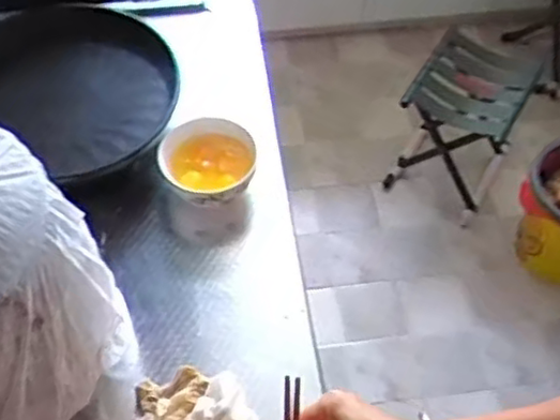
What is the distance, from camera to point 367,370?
1.749 m

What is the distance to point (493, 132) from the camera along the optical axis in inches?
70.23

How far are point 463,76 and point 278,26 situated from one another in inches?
34.52

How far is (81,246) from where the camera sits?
0.754m

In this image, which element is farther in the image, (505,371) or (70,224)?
(505,371)

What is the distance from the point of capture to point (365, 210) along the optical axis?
1984 mm

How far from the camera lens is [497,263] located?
1.932 meters

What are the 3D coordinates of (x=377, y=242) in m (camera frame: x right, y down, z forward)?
(0.257, 0.086, 1.940)

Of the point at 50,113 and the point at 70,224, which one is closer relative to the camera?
the point at 70,224

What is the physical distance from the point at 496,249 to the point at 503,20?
0.786 metres

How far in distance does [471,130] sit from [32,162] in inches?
50.21

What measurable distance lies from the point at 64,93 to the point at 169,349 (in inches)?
16.46

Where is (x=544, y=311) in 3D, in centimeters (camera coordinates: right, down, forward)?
(66.4, 25.4, 183.5)

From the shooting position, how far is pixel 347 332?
181.2 cm

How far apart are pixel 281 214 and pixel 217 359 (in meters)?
0.228

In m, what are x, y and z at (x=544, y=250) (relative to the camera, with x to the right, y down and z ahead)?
(0.632, 0.096, 1.755)

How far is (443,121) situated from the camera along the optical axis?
5.774 ft

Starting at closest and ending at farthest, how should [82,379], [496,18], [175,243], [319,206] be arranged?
1. [82,379]
2. [175,243]
3. [319,206]
4. [496,18]

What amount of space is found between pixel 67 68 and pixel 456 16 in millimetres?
1528

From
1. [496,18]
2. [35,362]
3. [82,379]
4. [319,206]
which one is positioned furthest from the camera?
[496,18]

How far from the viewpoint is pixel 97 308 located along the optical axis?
0.786 m

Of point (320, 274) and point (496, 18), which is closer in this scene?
point (320, 274)

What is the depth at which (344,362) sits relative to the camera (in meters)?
1.759
